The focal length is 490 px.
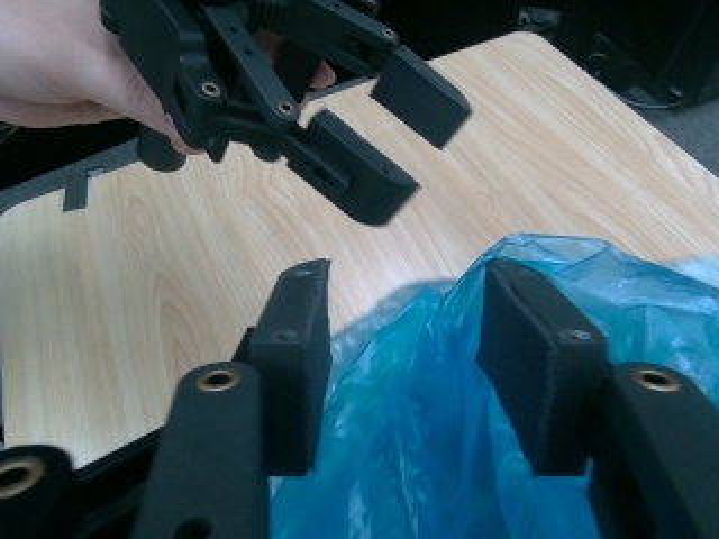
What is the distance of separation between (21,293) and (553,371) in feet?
1.496

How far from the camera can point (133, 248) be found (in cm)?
42.6

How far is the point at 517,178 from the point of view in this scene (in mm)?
437

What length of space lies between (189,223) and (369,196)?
0.318 meters

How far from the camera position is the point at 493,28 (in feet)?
4.822

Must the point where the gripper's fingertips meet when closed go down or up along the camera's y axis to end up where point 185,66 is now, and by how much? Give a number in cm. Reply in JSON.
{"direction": "up", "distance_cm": 6.4}

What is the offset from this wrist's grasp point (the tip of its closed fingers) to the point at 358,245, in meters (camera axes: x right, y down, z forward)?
(-0.011, -0.026, 0.296)

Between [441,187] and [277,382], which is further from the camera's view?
[441,187]

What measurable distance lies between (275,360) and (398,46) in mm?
162

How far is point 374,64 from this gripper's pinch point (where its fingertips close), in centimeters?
12.5

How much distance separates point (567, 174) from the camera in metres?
0.435

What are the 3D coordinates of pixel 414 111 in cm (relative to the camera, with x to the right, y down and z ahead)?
(2.3, -6.7, 20.5)

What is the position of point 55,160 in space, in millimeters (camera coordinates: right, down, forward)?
(-807, -289, 1301)

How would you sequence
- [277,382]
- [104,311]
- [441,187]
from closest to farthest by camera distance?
[277,382] → [104,311] → [441,187]

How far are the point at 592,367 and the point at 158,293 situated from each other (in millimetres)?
381

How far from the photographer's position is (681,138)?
135.9 centimetres

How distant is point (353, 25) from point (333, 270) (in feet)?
0.757

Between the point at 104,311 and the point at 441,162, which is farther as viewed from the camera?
the point at 441,162

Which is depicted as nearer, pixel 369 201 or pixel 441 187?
pixel 369 201

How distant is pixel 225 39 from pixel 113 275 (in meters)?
0.318

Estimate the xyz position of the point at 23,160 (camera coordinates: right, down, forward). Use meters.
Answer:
(-0.863, -0.280, 1.261)

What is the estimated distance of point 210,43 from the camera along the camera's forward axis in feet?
0.508

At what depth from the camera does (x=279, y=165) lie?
468 mm

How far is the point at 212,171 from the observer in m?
0.469

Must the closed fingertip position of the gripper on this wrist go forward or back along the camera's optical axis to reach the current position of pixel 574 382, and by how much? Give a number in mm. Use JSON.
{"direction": "back", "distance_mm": 40}

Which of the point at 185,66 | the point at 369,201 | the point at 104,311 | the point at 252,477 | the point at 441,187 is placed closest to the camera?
the point at 252,477

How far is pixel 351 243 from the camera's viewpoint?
0.410 meters
